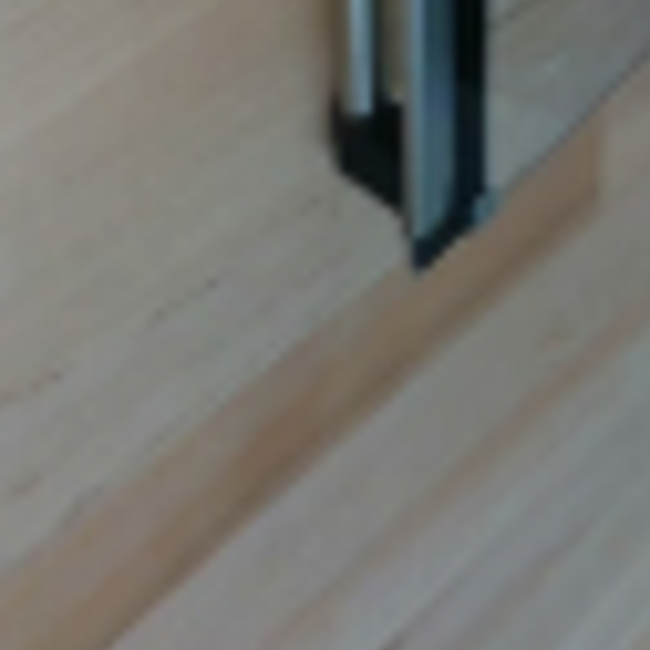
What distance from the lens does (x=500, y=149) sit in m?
0.393

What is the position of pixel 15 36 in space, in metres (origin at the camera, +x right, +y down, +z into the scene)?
(-0.066, -0.047, 0.280)

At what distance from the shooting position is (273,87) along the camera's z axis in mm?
333

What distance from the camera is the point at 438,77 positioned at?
0.328 meters

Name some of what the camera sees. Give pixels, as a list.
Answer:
- wooden table (366,634)

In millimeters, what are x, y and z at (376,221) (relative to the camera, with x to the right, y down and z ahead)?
(15, -23, 375)

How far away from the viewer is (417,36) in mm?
320

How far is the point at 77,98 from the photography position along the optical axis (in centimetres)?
29.5

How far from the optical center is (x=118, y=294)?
31.9 cm

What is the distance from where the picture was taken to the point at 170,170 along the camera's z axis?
31.8 cm

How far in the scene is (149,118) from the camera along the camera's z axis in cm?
31.0
